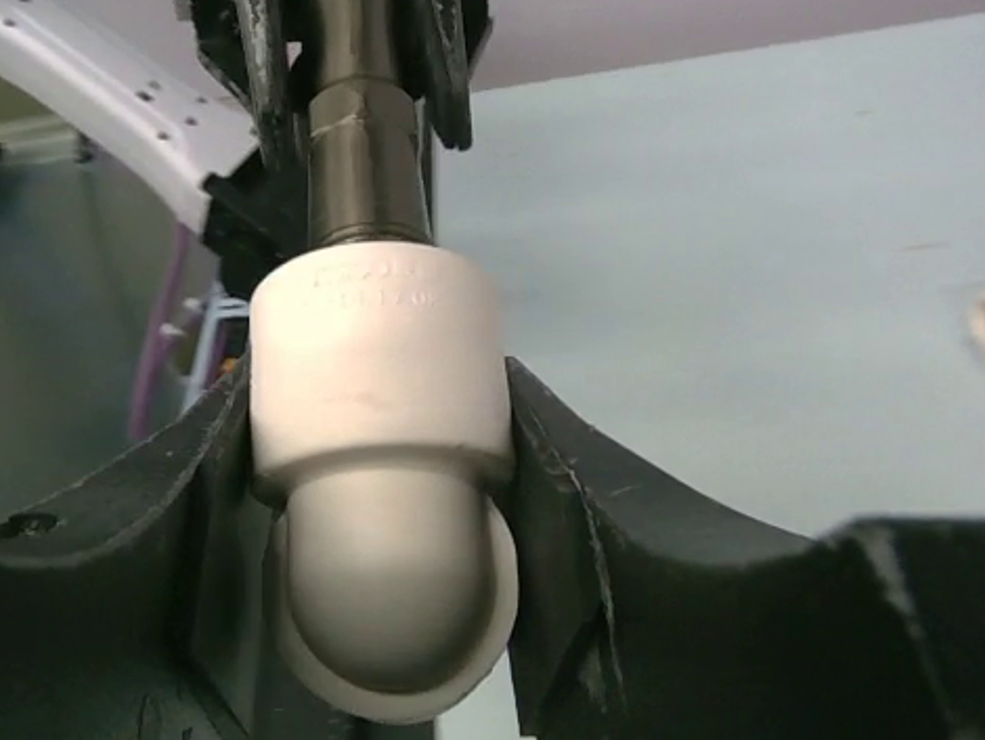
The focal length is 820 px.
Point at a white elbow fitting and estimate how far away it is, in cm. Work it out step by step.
Location: (380, 386)
Endpoints: (368, 241), (402, 722)
Span in the image = sqrt((402 - 368)**2 + (722 - 241)**2) = 482 px
Actual span ~ 6.0 cm
Distance from the camera = focal length * actual span / span in the image = 820 * 6.0 / 482 = 10.2 cm
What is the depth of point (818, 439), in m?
0.43
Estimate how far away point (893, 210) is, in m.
0.53
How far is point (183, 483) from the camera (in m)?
0.09
